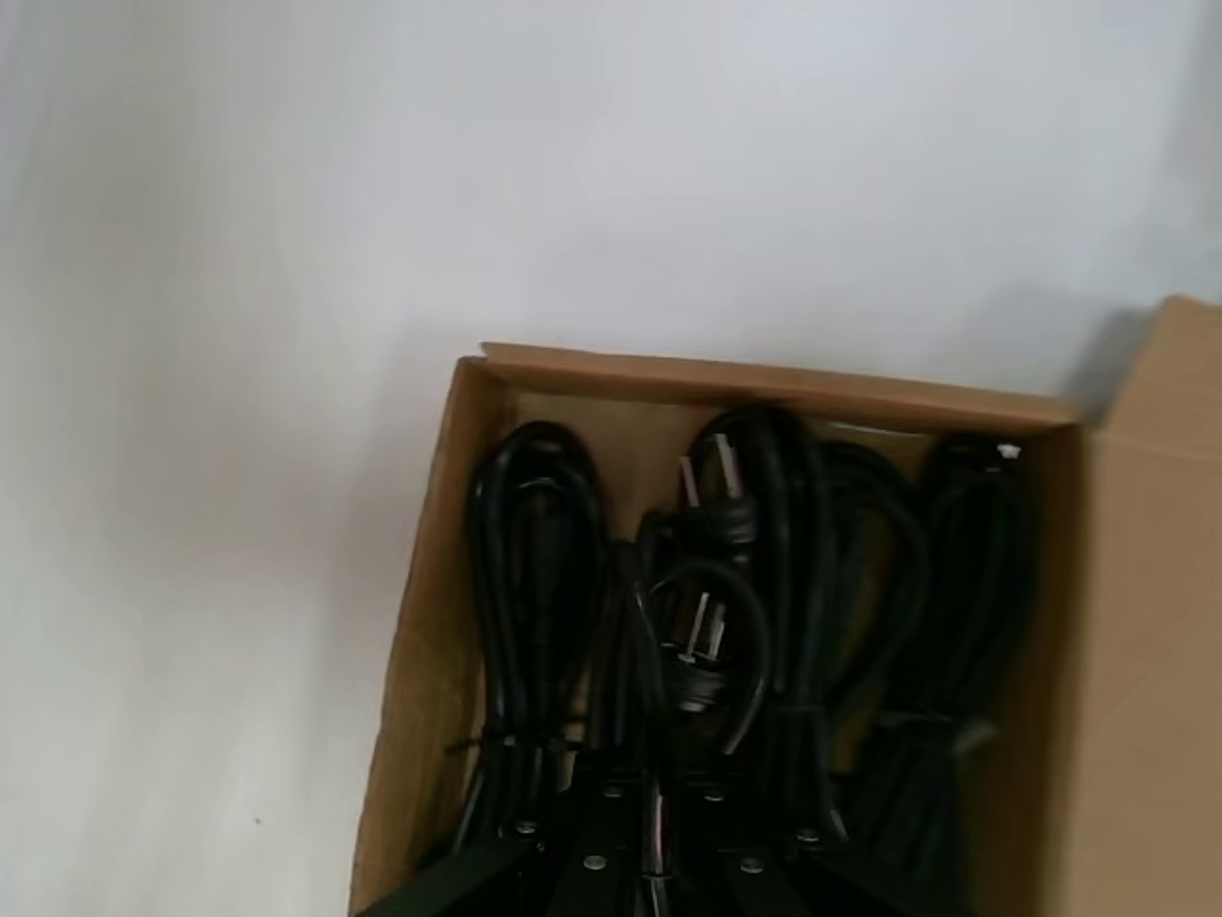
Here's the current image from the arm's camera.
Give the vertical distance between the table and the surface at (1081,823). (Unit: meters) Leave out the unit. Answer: 0.060
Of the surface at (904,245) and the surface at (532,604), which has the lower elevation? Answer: surface at (904,245)
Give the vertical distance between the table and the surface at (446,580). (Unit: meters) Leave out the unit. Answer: 0.033
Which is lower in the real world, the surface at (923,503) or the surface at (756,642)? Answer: surface at (923,503)
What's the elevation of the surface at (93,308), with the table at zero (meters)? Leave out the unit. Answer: 0.000
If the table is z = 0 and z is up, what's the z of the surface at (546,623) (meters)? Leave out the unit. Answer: 0.031
